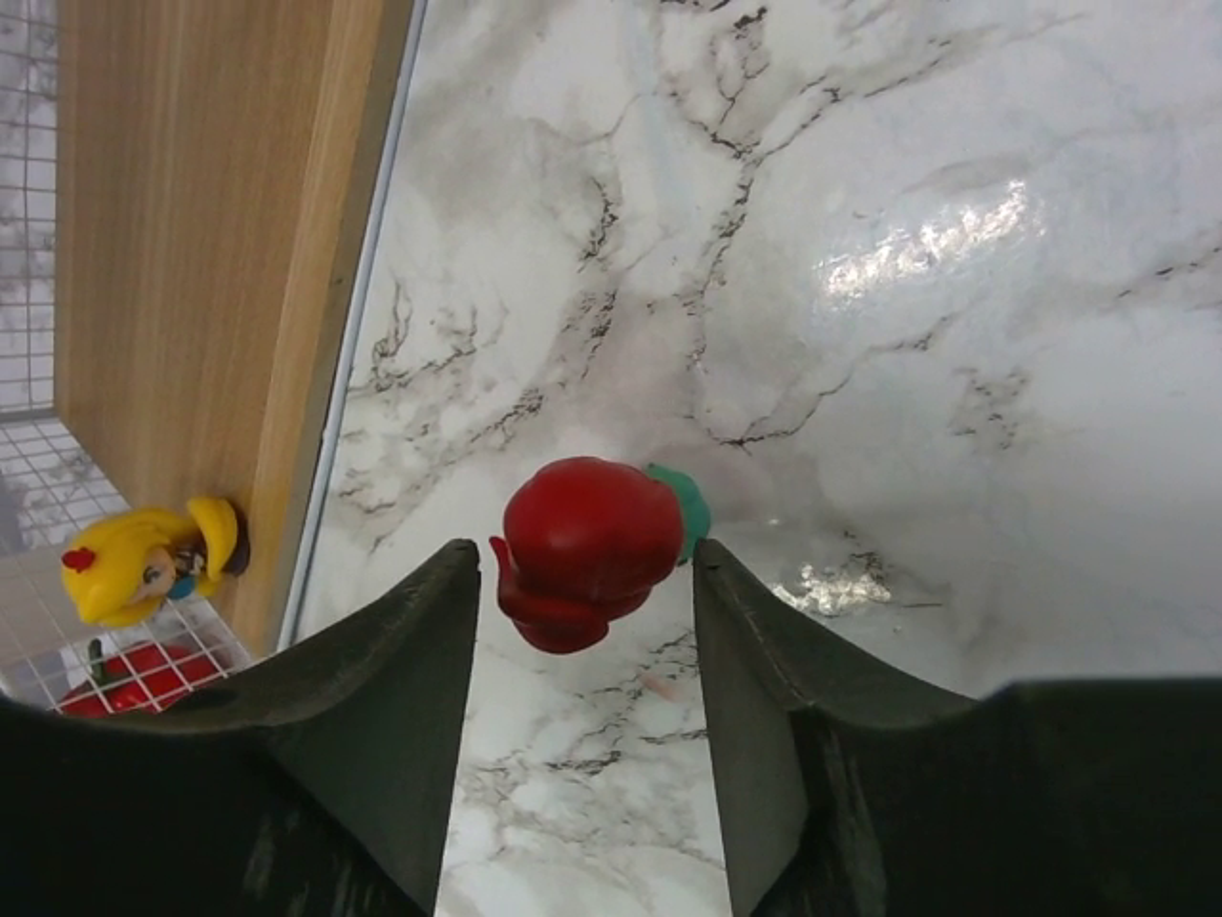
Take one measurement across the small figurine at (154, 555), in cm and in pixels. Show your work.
Physical size: about 3.3 cm
Endpoints: (137, 510), (171, 599)
Apparent size = sqrt((171 - 137)^2 + (599 - 510)^2) = 95 px
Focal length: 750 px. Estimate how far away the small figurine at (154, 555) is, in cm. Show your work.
Distance from the camera = focal length * physical size / apparent size = 750 * 3.3 / 95 = 26.1 cm
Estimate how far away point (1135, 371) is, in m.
0.122
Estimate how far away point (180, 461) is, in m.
0.297
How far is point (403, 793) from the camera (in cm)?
9.4
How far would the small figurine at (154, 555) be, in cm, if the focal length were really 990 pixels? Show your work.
Distance from the camera = focal length * physical size / apparent size = 990 * 3.3 / 95 = 34.4 cm
